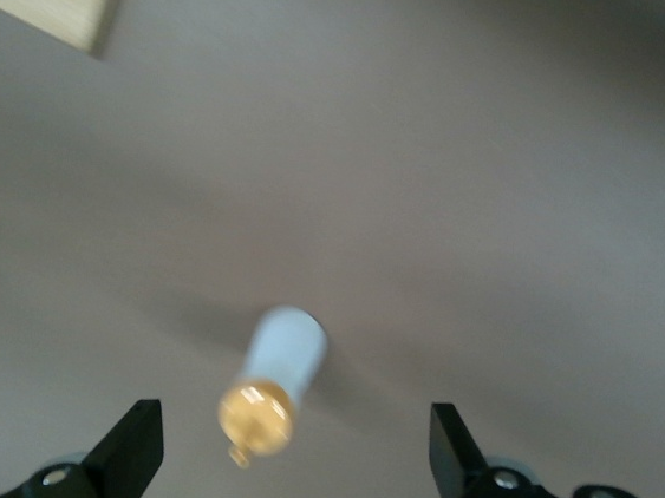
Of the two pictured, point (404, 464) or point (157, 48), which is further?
point (404, 464)

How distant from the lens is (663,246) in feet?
1.441

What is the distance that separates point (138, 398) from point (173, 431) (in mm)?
56

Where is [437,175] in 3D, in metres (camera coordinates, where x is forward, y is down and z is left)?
(0.445, -0.072, -0.102)

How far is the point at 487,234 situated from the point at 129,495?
39.7 cm

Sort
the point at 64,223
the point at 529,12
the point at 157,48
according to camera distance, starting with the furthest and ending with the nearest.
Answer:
1. the point at 64,223
2. the point at 157,48
3. the point at 529,12

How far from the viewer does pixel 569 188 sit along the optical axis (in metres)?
0.436

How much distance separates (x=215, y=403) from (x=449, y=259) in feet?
1.015

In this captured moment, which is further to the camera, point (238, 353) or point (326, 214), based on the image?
point (238, 353)

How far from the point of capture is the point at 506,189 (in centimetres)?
44.2

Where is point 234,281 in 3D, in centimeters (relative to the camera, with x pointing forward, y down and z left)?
(48.9, 3.5, 10.5)

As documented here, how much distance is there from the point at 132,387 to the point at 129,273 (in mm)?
140

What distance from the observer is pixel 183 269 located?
493mm

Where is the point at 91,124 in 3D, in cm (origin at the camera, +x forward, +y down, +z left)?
(46.8, -12.9, 25.0)

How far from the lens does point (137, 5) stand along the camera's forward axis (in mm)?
437

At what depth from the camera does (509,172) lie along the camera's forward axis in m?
0.438

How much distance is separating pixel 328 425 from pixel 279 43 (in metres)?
0.408

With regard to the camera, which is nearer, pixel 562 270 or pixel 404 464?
pixel 562 270

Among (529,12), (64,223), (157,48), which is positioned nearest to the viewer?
(529,12)

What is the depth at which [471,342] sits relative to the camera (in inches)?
18.87

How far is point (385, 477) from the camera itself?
0.525 meters

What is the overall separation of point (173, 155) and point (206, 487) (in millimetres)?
398

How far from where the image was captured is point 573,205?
1.441 ft
